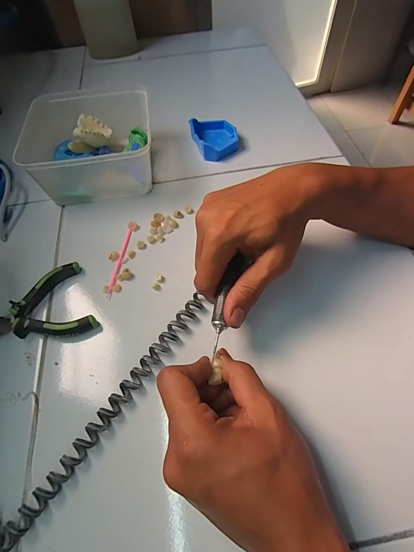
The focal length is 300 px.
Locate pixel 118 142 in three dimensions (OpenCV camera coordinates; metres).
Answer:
(-0.138, -0.208, 0.459)

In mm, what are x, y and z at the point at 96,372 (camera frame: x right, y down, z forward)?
(-104, 90, 276)

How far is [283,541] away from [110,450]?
0.145 metres

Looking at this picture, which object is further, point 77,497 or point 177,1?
point 177,1

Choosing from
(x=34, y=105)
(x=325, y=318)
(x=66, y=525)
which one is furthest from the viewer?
(x=34, y=105)

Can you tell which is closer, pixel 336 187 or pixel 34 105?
pixel 336 187

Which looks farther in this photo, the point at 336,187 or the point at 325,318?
the point at 325,318

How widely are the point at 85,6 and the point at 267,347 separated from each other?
685mm

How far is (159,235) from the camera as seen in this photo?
0.359m

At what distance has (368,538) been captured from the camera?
205mm

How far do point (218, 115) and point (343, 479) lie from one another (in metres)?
0.758

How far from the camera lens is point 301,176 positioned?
9.98 inches

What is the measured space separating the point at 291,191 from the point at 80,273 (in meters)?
0.243

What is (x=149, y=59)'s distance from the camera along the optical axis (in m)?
0.622

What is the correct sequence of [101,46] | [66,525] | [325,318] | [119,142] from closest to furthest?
[66,525] → [325,318] → [119,142] → [101,46]

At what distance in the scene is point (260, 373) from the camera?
0.875ft

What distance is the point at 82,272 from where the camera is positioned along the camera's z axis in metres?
0.339

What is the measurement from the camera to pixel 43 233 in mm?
380

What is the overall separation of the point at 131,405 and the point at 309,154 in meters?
0.780

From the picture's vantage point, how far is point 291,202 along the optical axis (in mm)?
241

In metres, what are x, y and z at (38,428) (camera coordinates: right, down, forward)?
(-0.143, 0.130, 0.251)

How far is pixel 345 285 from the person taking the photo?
30.8 cm

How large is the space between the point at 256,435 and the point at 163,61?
0.726 m
